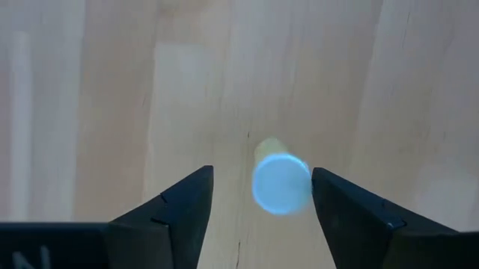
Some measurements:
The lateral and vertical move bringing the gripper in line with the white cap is 0.7 cm right and 0.4 cm up.
